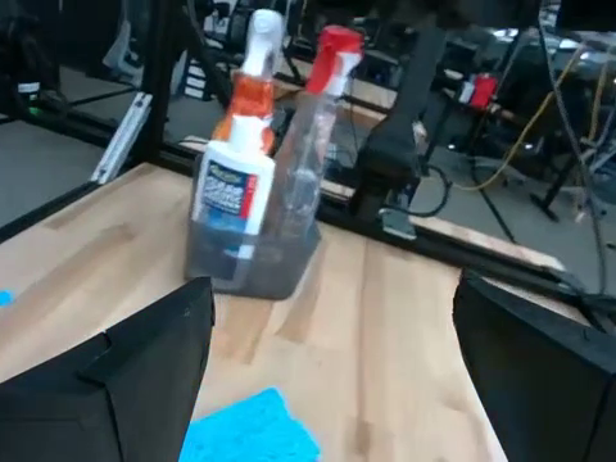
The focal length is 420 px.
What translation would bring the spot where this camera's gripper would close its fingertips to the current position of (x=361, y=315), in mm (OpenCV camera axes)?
(53, 79, 377)

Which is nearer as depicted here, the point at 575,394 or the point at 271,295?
the point at 575,394

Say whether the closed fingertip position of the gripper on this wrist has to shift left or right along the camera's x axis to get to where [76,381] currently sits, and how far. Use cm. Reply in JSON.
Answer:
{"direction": "left", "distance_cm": 4.1}

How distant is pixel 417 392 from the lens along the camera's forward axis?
40.4 centimetres

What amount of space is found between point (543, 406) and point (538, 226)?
14.114 feet

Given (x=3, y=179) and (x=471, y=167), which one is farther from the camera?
(x=471, y=167)

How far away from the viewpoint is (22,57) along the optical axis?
64.6 centimetres

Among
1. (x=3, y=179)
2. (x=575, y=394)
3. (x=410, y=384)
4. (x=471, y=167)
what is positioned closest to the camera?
(x=575, y=394)

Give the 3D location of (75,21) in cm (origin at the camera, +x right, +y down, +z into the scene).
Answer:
(-160.5, -144.5, 281.2)

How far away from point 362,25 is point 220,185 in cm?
18.7

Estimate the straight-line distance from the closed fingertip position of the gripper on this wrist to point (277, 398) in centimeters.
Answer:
24.8

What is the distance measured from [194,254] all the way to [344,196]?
359 millimetres

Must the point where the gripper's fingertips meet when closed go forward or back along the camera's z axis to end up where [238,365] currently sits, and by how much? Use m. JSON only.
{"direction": "forward", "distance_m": 0.258}

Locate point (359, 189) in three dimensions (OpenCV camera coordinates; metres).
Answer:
(0.080, -0.064, 0.646)

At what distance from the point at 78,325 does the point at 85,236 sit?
0.457ft

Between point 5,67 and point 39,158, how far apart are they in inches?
77.14

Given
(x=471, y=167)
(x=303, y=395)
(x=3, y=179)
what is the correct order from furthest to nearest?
(x=471, y=167), (x=3, y=179), (x=303, y=395)

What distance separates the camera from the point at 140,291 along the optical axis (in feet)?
1.34

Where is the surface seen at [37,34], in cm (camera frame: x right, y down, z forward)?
(-42.8, -31.2, 64.6)

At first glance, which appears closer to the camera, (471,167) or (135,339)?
(135,339)

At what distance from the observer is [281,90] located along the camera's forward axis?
5.295 ft

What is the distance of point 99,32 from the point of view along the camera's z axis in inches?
111.57

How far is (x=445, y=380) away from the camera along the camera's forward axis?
430 mm

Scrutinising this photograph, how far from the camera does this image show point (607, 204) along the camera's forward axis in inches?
184.25

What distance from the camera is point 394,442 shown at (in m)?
0.35

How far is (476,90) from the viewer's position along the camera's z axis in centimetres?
401.5

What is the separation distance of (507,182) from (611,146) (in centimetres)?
109.2
